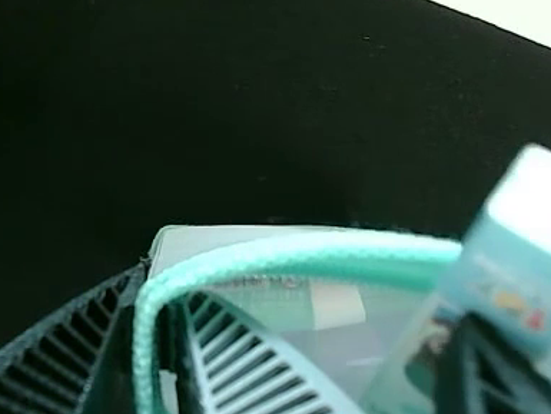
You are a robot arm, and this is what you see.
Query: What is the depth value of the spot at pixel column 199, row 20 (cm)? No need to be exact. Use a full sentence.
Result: In this image, the depth of the spot at pixel column 199, row 20 is roughly 31 cm.
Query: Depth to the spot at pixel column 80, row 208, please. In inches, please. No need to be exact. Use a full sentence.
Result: In this image, the depth of the spot at pixel column 80, row 208 is roughly 11 in.
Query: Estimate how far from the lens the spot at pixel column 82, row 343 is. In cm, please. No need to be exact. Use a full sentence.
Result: The estimated depth of the spot at pixel column 82, row 343 from the camera is 12 cm.
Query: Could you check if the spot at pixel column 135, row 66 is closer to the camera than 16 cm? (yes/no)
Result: No
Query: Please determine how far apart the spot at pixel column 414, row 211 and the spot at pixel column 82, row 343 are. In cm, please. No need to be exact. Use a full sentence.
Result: From the spot at pixel column 414, row 211 to the spot at pixel column 82, row 343 it is 23 cm.
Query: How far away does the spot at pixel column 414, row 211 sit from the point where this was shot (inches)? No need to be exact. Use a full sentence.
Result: The z-distance from the camera to the spot at pixel column 414, row 211 is 13 in.
